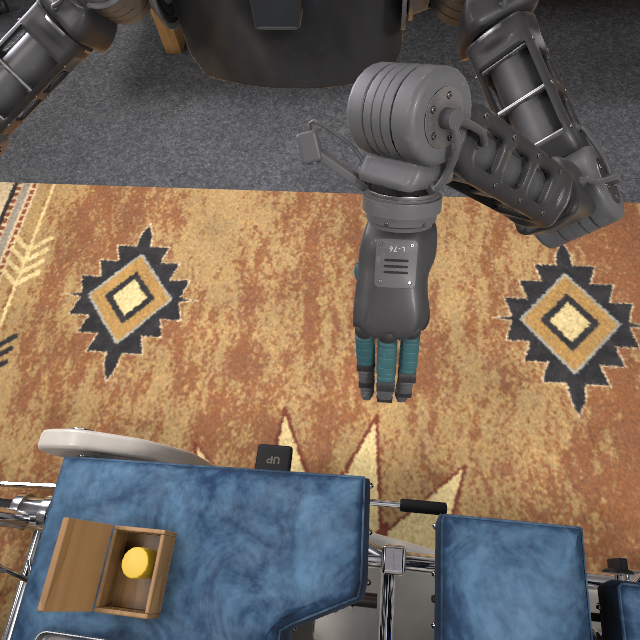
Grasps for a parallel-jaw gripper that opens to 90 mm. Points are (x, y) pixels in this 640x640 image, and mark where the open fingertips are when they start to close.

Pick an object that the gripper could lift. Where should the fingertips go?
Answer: [[134, 630], [141, 597]]

